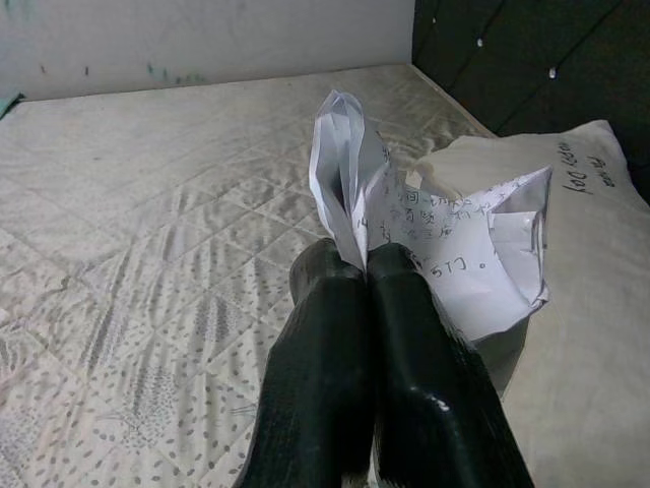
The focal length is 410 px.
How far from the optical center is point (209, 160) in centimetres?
88.7

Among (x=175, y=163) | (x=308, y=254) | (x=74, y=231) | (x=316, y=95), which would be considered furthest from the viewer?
(x=316, y=95)

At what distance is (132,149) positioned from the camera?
37.01 inches

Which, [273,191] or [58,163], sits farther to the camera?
[58,163]

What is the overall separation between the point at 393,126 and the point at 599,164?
502 millimetres

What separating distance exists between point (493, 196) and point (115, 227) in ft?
2.394

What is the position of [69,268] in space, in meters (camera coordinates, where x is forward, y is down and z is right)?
(0.647, 0.042, -0.395)

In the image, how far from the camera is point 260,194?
78.0cm

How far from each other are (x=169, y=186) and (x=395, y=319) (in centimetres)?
82.0

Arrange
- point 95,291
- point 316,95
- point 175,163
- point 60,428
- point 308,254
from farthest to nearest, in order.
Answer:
1. point 316,95
2. point 175,163
3. point 95,291
4. point 60,428
5. point 308,254

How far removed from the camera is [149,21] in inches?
45.31

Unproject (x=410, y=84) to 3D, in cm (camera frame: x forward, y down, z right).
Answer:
(115.0, -43.3, 24.0)

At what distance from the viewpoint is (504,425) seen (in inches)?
2.52

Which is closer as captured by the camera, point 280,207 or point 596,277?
point 596,277

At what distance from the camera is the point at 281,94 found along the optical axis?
115.3cm

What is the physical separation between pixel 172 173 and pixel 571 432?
78.8cm

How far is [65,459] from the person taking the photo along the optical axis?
1.402 ft

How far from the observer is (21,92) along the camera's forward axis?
121.3 centimetres

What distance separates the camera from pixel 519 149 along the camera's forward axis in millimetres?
576

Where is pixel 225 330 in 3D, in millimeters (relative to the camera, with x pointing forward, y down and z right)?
(542, 116, -127)

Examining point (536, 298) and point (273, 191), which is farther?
point (273, 191)

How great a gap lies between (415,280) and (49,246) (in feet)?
2.548

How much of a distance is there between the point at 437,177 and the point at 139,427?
486mm
